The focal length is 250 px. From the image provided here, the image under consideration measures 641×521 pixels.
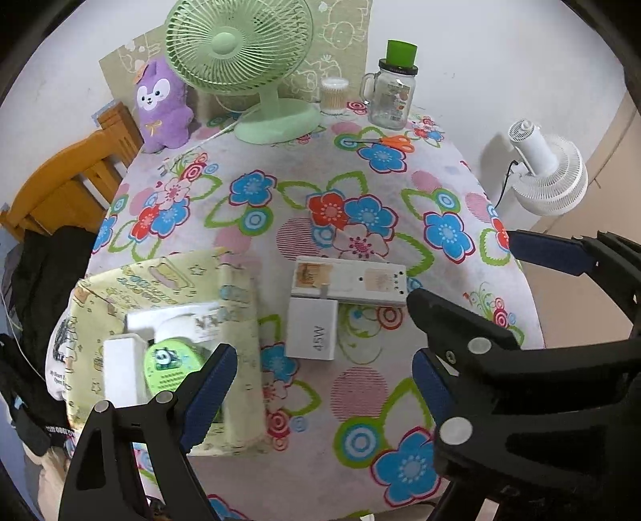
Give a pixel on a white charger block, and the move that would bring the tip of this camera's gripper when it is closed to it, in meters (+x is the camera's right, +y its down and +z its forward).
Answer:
[313,331], offset (-0.009, 0.012, 0.091)

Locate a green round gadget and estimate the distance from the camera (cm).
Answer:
(172, 365), 19.1 cm

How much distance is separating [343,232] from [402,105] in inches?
11.68

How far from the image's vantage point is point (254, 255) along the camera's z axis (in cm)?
28.9

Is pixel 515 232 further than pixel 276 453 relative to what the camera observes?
No

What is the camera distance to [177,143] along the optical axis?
0.396m

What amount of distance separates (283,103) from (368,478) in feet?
2.068

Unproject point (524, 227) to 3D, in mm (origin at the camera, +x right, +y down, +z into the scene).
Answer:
(1148, -298, 1030)

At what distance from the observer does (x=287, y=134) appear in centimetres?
38.9

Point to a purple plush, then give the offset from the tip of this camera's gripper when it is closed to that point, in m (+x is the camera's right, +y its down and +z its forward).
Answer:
(160, 104), offset (-0.319, -0.379, 0.181)

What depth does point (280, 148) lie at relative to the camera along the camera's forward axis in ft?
1.247

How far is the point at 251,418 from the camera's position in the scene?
15.6 centimetres

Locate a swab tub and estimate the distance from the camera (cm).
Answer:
(333, 94), 39.1 cm

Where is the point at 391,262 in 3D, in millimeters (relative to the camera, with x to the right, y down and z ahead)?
(82, -20, 286)

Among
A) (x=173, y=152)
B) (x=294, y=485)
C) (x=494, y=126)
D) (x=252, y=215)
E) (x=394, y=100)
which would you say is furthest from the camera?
(x=494, y=126)

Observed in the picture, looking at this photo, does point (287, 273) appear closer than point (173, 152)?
Yes

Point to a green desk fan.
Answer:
(240, 52)

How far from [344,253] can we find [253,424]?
21.0cm

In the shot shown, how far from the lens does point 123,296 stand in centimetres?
20.1

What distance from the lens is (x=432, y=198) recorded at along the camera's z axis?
33.3cm

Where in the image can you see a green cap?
(401,54)

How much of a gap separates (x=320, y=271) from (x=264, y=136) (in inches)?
11.78

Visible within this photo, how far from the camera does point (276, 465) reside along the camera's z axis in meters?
0.191
